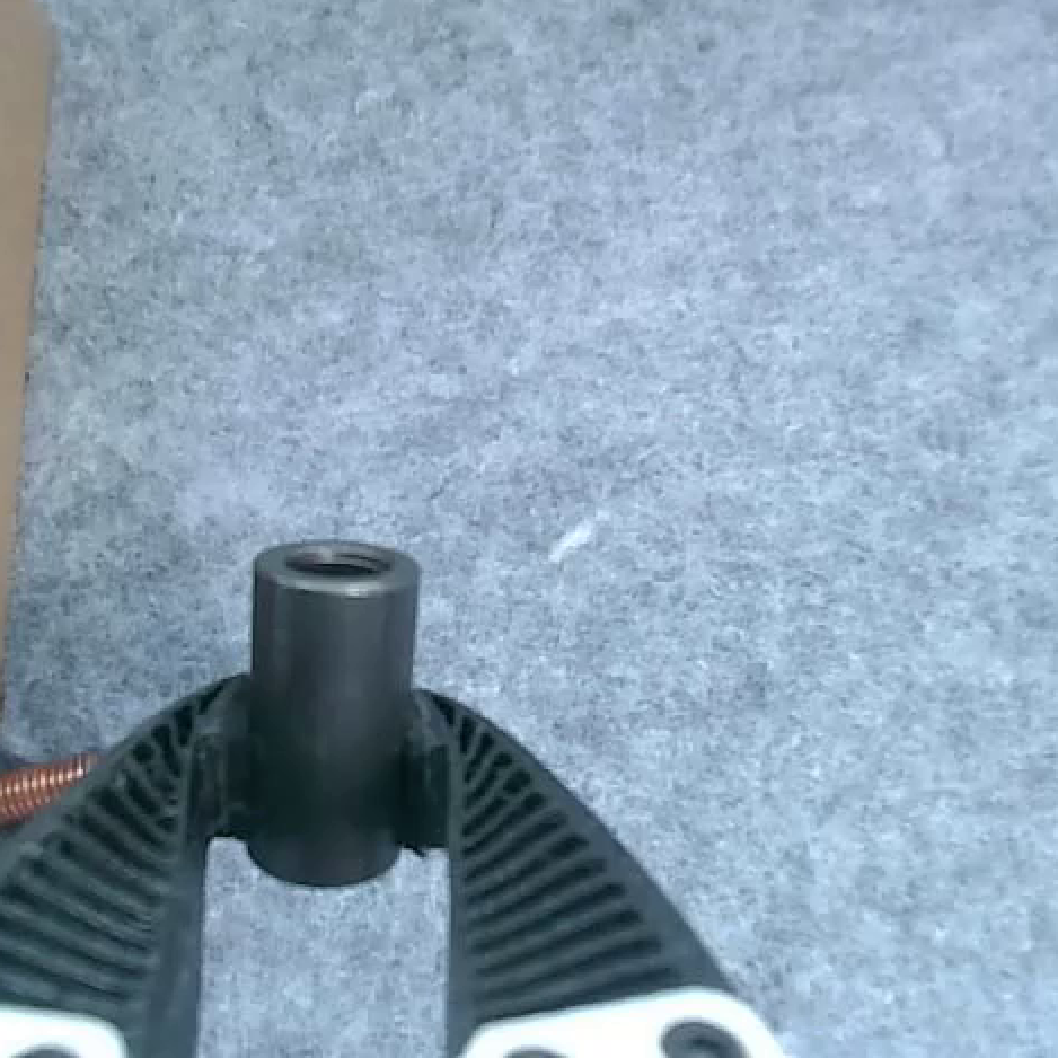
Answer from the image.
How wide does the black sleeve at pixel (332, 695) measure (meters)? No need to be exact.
0.02 m.

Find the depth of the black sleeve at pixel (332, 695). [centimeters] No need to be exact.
11 cm.

